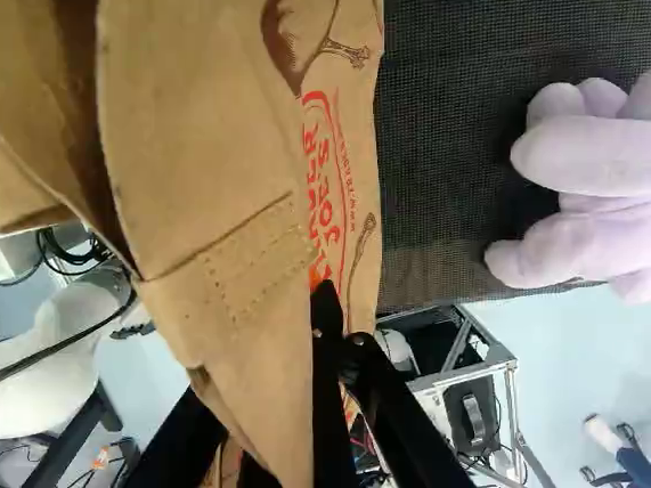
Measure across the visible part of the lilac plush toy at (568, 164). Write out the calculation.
Physical span ≈ 24.4 cm
Edge pixels: (568, 84), (568, 279)
Span in pixels = 279 - 84 = 195 px
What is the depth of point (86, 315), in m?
0.41
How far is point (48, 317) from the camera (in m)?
0.37
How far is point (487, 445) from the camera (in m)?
0.73
